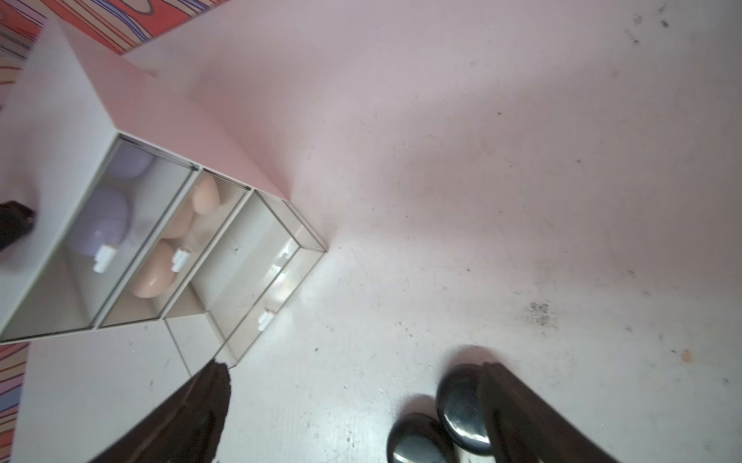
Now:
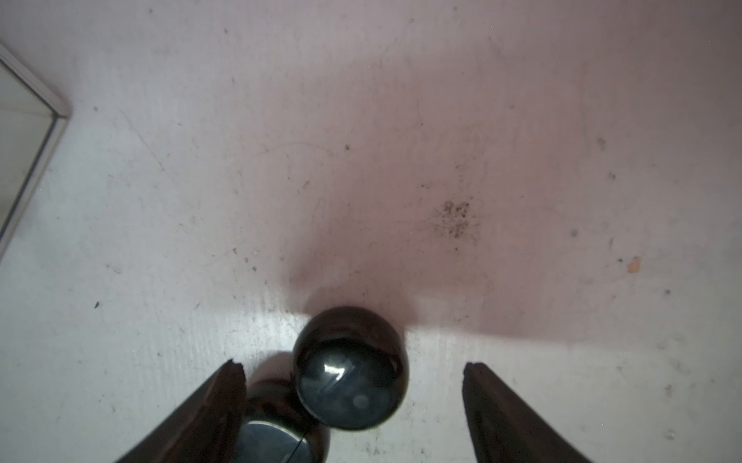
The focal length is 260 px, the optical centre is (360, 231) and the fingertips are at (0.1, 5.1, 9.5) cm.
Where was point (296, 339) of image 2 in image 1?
[436, 386]
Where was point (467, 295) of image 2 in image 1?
[556, 366]
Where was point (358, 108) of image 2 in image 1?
[473, 251]
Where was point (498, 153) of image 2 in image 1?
[561, 276]
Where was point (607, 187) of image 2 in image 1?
[644, 300]
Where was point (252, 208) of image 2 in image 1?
[412, 299]
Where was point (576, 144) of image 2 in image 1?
[613, 273]
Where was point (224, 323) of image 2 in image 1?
[388, 369]
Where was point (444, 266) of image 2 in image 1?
[536, 343]
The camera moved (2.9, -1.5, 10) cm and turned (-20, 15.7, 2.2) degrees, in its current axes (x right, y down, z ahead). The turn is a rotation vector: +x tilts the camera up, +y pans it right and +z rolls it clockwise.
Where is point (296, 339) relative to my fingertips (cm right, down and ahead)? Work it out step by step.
Same point in image 1: (436, 386)
Lens distortion: small
Without the rotation = (436, 386) rotated by (20, -15.7, -2.2) degrees = (361, 276)
Parallax in x = 361 - 296 = 65 px
Pixels from centre = 361 - 360 = 1 px
Depth = (focal length * move right - pixels from centre * move ahead) / parallax = (260 * 2.9 - 1 * 10) / 65 = (754 - 10) / 65 = 744 / 65 = 11.4 cm
Right of the camera ≈ -2.8 cm
Down from the camera ≈ 4.4 cm
Offset = (right, down, depth) - fingertips = (-2.8, 4.4, 11.4) - (0.1, 5.1, 9.5) = (-2.9, -0.7, 1.9) cm
Between the fingers? no
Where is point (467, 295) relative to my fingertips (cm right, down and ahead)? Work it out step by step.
Same point in image 1: (556, 366)
Lens distortion: small, but non-square pixels can throw off triangulation
Depth ≈ 10.9 cm
Right of the camera ≈ 4.5 cm
Down from the camera ≈ 2.5 cm
Offset = (right, down, depth) - fingertips = (4.5, 2.5, 10.9) - (0.1, 5.1, 9.5) = (4.4, -2.6, 1.4) cm
Between the fingers? no
